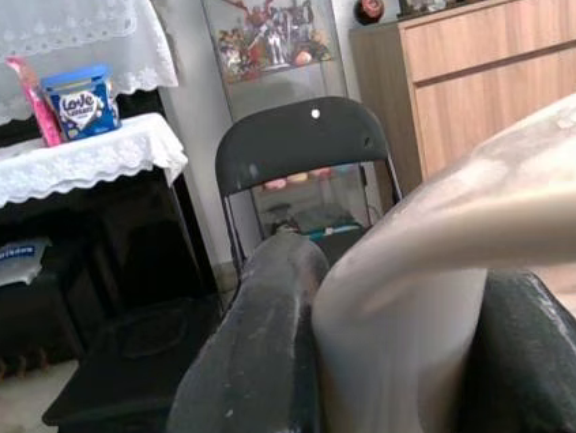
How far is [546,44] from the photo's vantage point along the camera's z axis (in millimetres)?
1506

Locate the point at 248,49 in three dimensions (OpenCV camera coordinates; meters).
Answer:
(-0.120, -0.507, 1.685)

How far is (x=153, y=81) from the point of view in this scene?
1496mm

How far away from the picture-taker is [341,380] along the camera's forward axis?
0.231ft

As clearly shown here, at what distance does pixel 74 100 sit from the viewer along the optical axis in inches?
52.99

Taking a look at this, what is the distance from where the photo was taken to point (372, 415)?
71 mm

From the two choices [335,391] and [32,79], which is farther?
[32,79]

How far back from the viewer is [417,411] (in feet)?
0.24

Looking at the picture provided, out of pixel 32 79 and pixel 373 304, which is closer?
pixel 373 304

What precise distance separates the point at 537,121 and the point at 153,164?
1309mm

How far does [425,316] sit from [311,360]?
14mm

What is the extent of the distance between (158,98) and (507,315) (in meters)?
1.57

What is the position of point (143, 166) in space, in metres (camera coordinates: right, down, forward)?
(-0.349, -0.121, 1.330)

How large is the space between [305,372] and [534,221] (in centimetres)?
3.1

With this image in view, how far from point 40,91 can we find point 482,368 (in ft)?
4.77

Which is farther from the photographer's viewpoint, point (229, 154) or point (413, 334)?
point (229, 154)

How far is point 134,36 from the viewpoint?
4.821 feet

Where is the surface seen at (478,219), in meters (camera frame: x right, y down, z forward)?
(0.022, 0.000, 0.065)

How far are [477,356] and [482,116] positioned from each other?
157.6 cm

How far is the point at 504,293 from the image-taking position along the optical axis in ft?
0.23

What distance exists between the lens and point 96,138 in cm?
133.6
